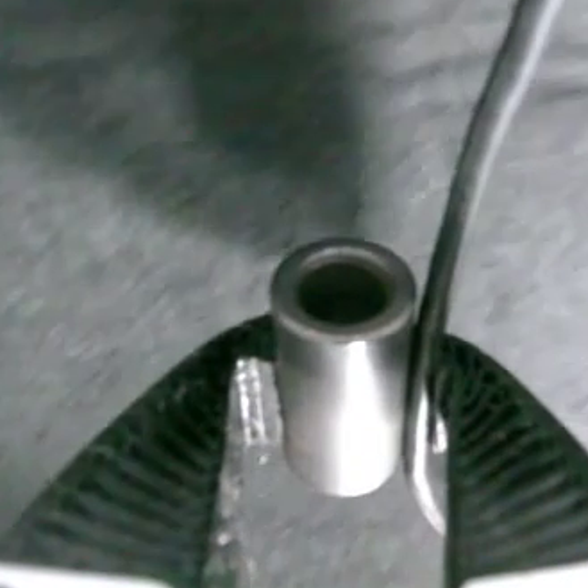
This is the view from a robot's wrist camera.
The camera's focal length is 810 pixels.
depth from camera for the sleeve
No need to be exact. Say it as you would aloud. twelve centimetres
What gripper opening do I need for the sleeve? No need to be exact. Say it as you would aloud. two centimetres
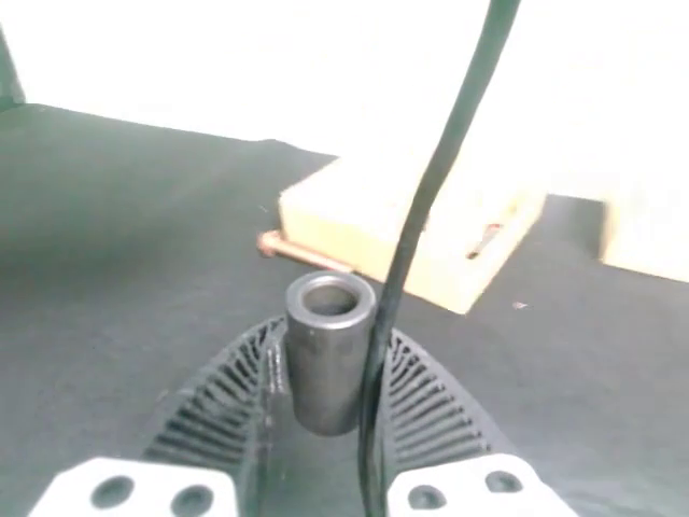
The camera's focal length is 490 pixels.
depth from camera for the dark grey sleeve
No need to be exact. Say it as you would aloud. eleven centimetres
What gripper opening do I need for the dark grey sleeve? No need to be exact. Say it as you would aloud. two centimetres
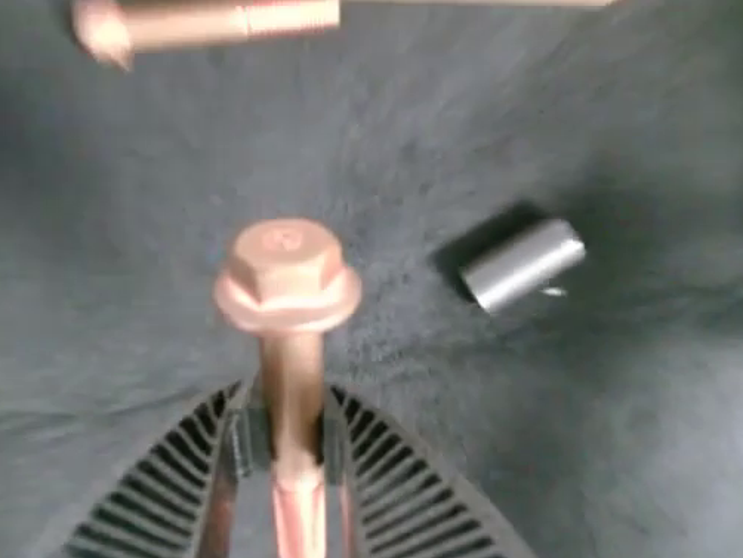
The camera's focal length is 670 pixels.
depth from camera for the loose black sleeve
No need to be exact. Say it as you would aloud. twenty centimetres
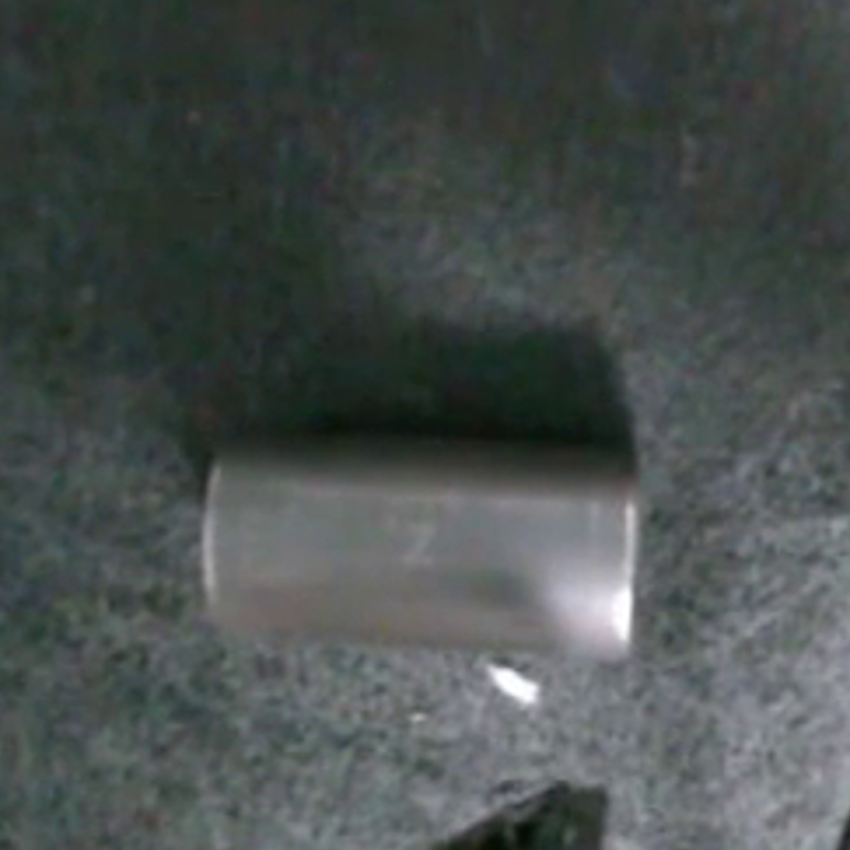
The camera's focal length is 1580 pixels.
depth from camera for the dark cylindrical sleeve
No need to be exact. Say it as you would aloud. fifteen centimetres
